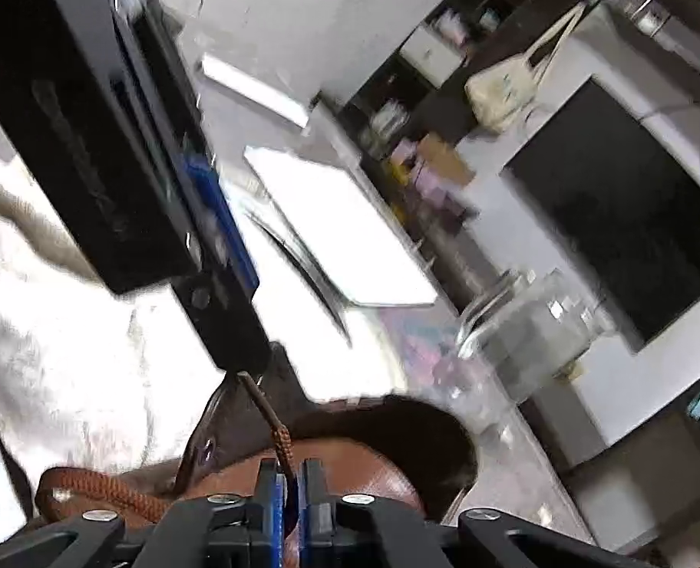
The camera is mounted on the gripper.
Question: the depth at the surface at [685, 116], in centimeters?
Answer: About 212.1 centimeters.

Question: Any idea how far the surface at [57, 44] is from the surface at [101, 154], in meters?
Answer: roughly 0.023 meters

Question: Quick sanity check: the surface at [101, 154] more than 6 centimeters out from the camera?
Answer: yes

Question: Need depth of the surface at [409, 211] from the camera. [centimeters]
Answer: Depth: 239.1 centimeters.

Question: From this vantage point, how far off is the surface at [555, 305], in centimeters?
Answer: The camera is 44.9 centimeters from the surface at [555, 305].

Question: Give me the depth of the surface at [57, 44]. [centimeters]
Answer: About 7.7 centimeters.

